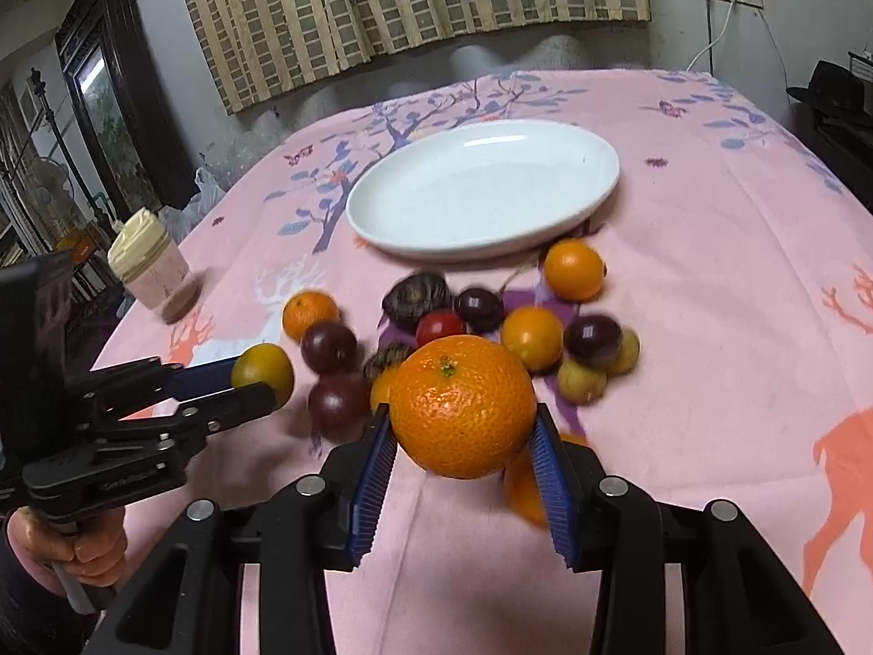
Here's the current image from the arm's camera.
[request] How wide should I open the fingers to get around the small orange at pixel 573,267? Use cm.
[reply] 3.9 centimetres
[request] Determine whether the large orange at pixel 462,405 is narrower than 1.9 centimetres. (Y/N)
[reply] N
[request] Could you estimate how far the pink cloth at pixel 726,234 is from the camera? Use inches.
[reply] 9.7 inches
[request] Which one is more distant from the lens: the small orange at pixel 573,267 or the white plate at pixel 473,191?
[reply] The white plate
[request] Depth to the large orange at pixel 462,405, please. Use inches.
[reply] 4.0 inches
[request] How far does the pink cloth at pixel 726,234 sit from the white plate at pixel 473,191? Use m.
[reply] 0.239 metres
